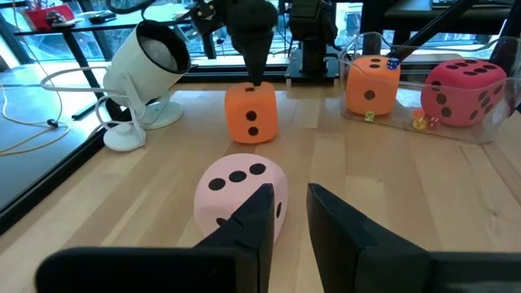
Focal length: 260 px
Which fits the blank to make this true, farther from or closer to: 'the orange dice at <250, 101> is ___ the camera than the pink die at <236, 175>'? Farther from
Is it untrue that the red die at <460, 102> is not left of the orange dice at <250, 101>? No
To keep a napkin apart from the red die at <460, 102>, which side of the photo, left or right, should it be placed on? Left
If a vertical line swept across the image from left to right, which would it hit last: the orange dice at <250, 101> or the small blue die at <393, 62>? The small blue die
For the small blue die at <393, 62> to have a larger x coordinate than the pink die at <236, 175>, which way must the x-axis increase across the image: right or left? Right
